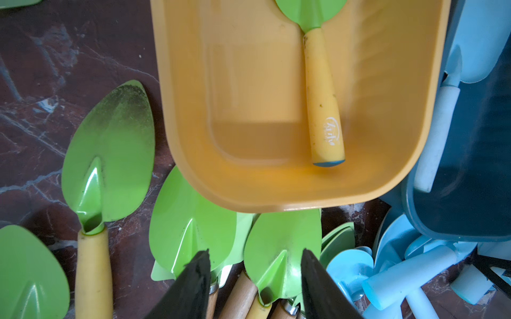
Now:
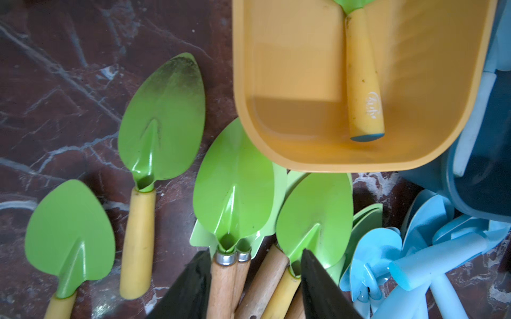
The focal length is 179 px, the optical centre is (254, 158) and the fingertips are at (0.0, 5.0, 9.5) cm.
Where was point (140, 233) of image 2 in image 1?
[91, 277]
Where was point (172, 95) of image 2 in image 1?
[117, 129]
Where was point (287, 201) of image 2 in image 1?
[254, 227]
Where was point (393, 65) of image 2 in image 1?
[355, 83]
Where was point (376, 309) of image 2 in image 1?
out of view
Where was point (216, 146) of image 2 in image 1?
[172, 177]
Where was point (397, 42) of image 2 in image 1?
[358, 60]
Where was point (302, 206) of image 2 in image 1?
[268, 232]
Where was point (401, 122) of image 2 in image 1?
[364, 144]
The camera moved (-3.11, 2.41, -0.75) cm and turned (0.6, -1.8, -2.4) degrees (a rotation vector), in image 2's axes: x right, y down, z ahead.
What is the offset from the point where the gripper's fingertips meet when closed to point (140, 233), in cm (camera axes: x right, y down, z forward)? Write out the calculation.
Match in image 1: (91, 277)
Lens distortion: small
With the camera's turn undone = (91, 277) rotated by (-0.6, 1.8, 2.4) degrees = (95, 270)
Disparity in x = 95 - 140 = -45 px
Pixels from centre = 95 - 254 = -159 px
Depth = (focal length · move right - pixels from centre · move ahead) / disparity = (179 · (-3.11) - (-159) · (-0.75)) / (-45) = (-556.69 - 119.25) / (-45) = -675.94 / (-45) = 15.0 cm
Right of the camera ≈ -9.6 cm
Down from the camera ≈ 5.9 cm
Offset = (right, down, depth) - fingertips = (-9.6, 5.9, 15.0) - (0.0, 5.0, 9.5) = (-9.6, 0.9, 5.5) cm
Would closing now pinch that exact spot? no
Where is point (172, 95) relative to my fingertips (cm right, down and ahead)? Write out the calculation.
Match in image 1: (117, 129)
Lens distortion: small
With the camera's turn undone = (117, 129) rotated by (-0.6, 1.8, 2.4) degrees = (127, 126)
Disparity in x = 127 - 172 = -45 px
Pixels from centre = 127 - 254 = -127 px
Depth = (focal length · move right - pixels from centre · move ahead) / disparity = (179 · (-3.11) - (-127) · (-0.75)) / (-45) = (-556.69 - 95.25) / (-45) = -651.94 / (-45) = 14.5 cm
Right of the camera ≈ -6.7 cm
Down from the camera ≈ -4.8 cm
Offset = (right, down, depth) - fingertips = (-6.7, -4.8, 14.5) - (0.0, 5.0, 9.5) = (-6.7, -9.8, 5.0) cm
Would closing now pinch that exact spot? no
